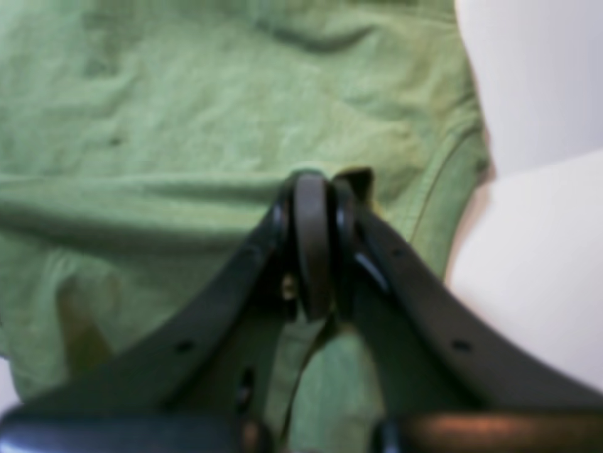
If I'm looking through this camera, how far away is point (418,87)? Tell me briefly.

The depth is 19.6 centimetres.

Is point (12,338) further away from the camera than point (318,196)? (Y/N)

Y

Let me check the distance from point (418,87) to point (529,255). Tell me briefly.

Roughly 11.2 centimetres in a straight line.

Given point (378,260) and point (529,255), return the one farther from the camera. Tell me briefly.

The more distant is point (529,255).

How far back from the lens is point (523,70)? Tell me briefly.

Its depth is about 19.2 centimetres.

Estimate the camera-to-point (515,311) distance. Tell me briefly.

I'd estimate 17.3 centimetres.

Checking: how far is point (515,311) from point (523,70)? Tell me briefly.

13.8 centimetres

